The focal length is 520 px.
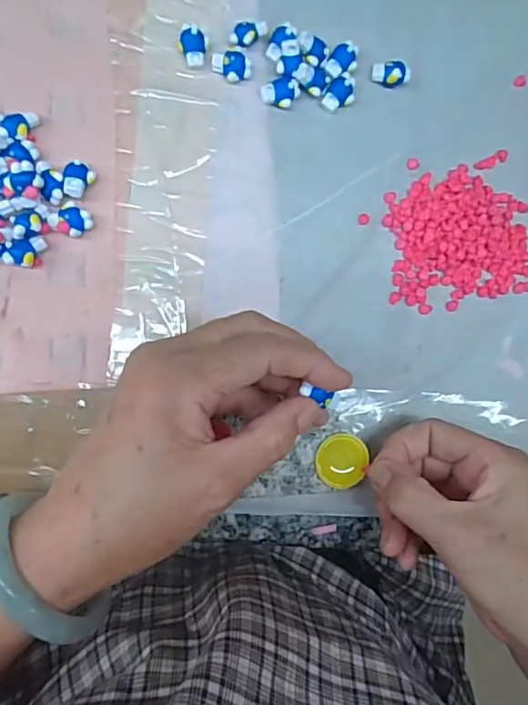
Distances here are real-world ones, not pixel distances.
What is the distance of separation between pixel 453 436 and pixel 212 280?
15.3cm

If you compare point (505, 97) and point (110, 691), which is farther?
point (505, 97)

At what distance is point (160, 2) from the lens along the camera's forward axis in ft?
0.944

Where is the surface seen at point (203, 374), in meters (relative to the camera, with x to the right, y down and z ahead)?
(-0.022, 0.008, 0.191)

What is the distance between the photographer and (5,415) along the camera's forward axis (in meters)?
0.268

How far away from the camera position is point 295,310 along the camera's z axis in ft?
0.968

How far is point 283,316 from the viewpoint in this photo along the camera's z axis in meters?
0.294

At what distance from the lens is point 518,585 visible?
8.73 inches

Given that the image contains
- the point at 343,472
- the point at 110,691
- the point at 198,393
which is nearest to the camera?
the point at 198,393

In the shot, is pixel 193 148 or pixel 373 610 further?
pixel 373 610

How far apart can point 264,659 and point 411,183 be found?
0.262 meters

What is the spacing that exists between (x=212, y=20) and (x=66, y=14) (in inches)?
3.11

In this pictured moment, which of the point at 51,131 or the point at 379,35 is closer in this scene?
the point at 51,131

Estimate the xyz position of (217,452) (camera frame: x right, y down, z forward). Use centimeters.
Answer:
(-1.8, 3.8, 19.7)

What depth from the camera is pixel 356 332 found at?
301 mm

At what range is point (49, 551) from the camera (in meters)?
0.193

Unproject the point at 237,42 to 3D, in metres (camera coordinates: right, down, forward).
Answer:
(-0.015, -0.172, 0.286)

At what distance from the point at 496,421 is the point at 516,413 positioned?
1.4 centimetres

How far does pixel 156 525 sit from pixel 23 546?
0.054m

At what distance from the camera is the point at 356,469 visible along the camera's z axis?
27.7 cm

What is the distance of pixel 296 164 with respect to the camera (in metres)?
0.296

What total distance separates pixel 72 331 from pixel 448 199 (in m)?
0.226

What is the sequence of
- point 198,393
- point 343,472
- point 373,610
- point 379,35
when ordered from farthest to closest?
point 373,610 > point 379,35 > point 343,472 > point 198,393
